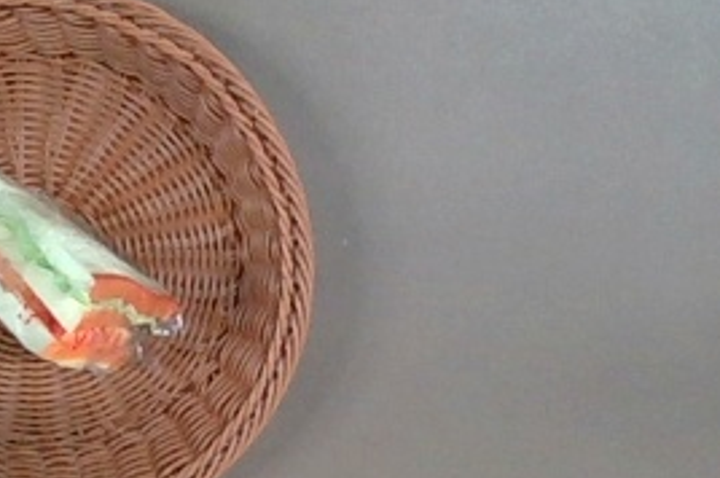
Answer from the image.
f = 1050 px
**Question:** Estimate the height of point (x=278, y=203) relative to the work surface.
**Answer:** It's 5.6 centimetres up.

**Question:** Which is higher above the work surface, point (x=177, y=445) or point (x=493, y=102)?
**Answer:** It's point (x=177, y=445).

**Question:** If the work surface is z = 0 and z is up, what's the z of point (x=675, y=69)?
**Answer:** It's 0.0 centimetres up.

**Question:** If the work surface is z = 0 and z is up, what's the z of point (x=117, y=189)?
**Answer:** Its height is 2.1 centimetres.

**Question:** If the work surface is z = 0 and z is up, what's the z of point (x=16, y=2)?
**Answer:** It's 5.6 centimetres up.

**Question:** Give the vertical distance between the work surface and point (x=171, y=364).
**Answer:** It's 1.6 centimetres up.

